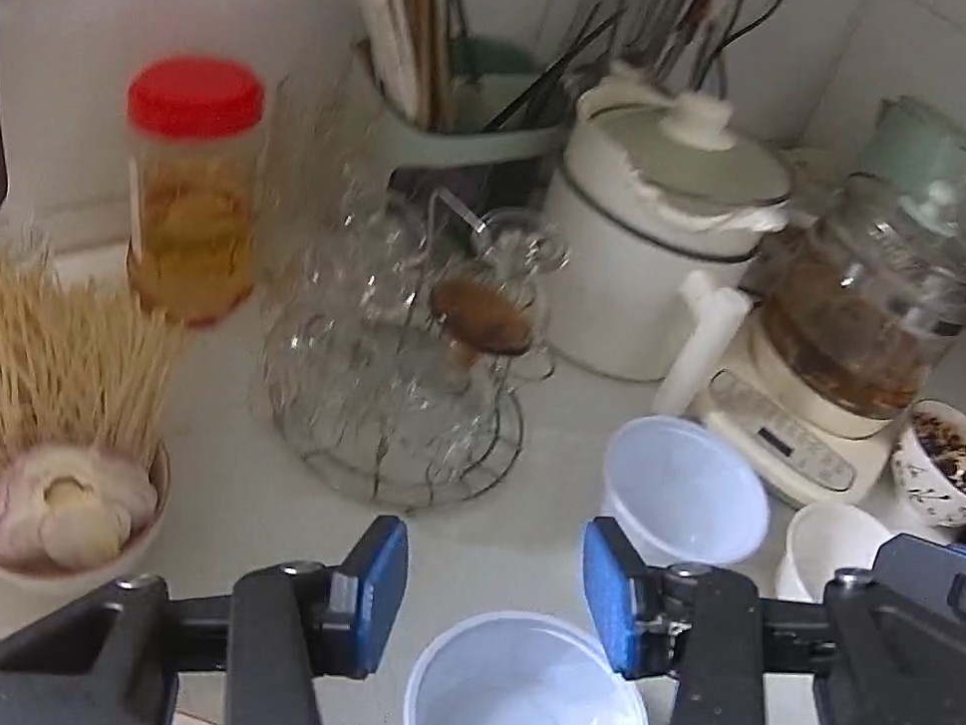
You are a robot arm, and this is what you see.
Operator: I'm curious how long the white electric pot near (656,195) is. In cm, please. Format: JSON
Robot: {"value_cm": 22.9}
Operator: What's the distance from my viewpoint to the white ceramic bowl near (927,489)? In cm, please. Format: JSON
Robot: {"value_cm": 54.7}
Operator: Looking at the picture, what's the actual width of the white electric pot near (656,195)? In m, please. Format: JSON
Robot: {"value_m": 0.161}
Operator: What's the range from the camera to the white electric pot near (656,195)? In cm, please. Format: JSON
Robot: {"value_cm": 49.5}
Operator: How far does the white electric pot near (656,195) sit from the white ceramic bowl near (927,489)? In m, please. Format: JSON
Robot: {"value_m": 0.339}
